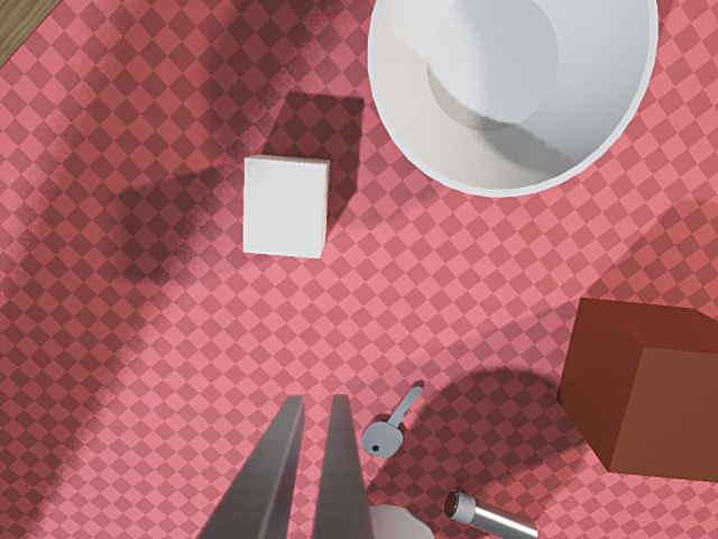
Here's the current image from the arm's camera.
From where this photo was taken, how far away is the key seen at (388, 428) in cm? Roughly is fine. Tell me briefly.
Approximately 25 cm.

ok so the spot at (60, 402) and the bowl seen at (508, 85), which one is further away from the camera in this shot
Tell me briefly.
Farther: the spot at (60, 402)

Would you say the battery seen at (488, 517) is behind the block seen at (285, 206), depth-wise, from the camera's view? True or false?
True

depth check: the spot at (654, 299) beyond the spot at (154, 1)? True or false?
True

